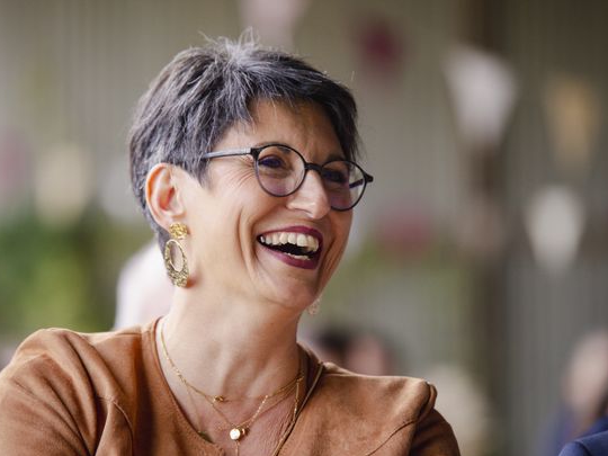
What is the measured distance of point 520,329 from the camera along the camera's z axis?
13732 mm

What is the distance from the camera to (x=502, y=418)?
1363 cm

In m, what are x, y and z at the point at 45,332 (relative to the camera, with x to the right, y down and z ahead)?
(-0.44, 0.18, 3.29)

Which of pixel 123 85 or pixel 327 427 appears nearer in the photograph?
pixel 327 427

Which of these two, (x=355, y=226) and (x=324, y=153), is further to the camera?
(x=355, y=226)

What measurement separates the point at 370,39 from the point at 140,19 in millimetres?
1641

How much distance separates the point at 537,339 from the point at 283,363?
34.5 feet

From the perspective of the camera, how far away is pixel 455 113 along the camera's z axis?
13.8m

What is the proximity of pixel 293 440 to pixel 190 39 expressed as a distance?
1071cm

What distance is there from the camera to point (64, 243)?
1314 cm

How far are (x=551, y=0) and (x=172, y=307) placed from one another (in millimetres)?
10589

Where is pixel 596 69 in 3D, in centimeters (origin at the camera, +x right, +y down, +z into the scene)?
(207, -112, 1382)

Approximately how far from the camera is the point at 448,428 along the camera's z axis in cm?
339

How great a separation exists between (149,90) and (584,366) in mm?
5315

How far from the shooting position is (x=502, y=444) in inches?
530

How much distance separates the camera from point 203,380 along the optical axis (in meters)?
3.32

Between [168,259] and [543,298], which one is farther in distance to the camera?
[543,298]

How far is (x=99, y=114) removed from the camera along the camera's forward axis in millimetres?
13623

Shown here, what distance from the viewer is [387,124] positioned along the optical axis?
13774 millimetres

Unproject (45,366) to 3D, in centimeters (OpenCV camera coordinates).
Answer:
(-42, 23, 317)

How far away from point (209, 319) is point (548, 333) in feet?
34.9
